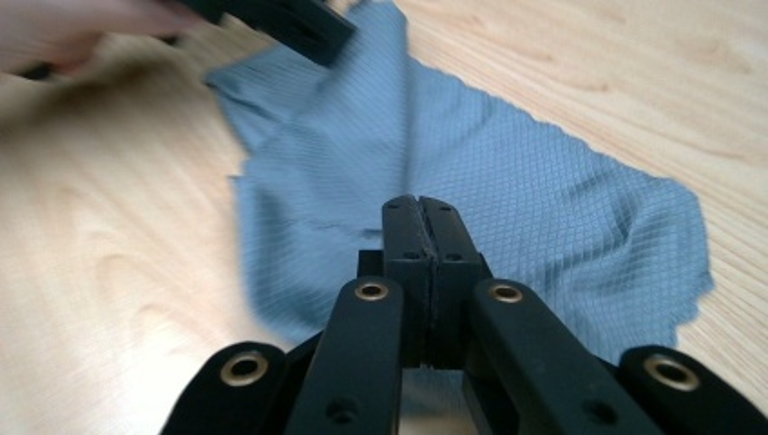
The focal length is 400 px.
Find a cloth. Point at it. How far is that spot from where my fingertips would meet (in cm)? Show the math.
Where the fingertips would meet: pixel (414, 240), depth ≈ 11.2 cm
Cloth: pixel (544, 198), depth ≈ 16.5 cm
Ahead = object depth - fingertip depth = 16.5 - 11.2 = 5.3 cm
Right of the fingertips ≈ 5.9 cm
Down from the fingertips ≈ -1.4 cm
Total distance = √(ahead² + right² + down²) = √(5.3² + 5.9² + (-1.4)²) = 8.1 cm
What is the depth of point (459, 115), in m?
0.191
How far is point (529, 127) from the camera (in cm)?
18.6
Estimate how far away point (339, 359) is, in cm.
5.6
